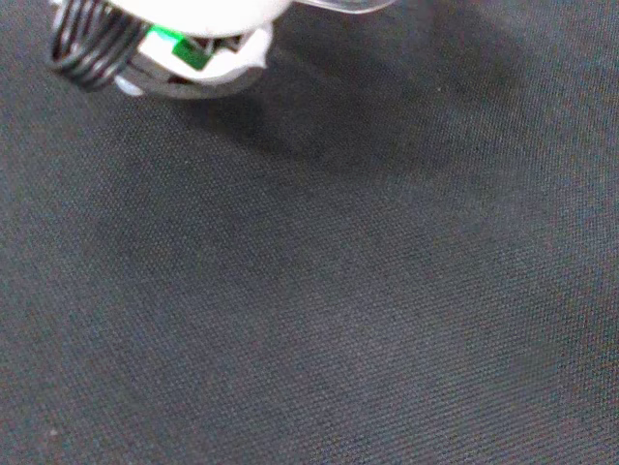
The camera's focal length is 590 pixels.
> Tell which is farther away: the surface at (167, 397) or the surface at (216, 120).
The surface at (216, 120)
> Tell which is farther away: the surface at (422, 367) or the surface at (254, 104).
The surface at (254, 104)
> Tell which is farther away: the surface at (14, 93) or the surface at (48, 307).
The surface at (14, 93)
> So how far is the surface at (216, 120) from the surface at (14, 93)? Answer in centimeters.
4.2 cm
